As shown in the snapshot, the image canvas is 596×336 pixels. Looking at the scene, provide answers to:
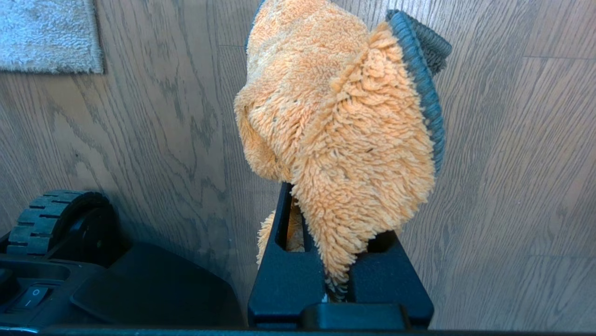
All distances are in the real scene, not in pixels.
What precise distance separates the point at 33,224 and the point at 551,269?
794 millimetres

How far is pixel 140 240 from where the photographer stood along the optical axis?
0.515 meters

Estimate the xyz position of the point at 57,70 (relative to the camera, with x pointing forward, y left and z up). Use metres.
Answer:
(0.375, 0.305, 0.120)

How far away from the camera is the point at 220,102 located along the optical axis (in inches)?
16.12

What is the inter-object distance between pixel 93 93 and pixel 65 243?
202 mm

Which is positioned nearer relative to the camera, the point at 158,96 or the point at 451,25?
the point at 451,25

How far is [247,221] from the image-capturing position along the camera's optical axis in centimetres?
49.2

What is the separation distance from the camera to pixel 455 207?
475 mm

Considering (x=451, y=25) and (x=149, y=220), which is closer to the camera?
(x=451, y=25)

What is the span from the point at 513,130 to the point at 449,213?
15.2 centimetres

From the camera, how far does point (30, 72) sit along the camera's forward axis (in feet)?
1.308

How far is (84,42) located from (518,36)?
53.4cm

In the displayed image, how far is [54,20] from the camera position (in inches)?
13.85

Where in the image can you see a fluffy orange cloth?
(340, 121)

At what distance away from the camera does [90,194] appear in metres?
0.434

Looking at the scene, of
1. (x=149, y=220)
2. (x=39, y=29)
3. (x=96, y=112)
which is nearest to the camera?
(x=39, y=29)

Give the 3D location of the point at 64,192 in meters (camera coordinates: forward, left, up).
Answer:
(0.414, 0.328, -0.037)

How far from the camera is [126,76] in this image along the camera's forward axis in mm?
398
